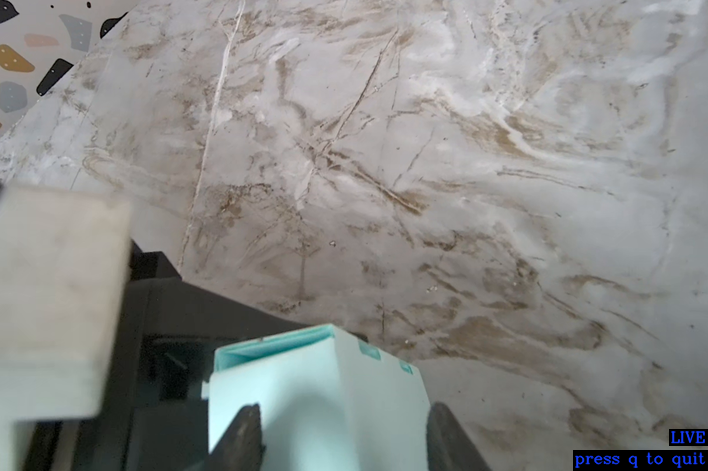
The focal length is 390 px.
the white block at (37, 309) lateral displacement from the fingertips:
Left: 5cm.
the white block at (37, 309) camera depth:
6cm.
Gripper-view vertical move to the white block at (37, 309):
Up.
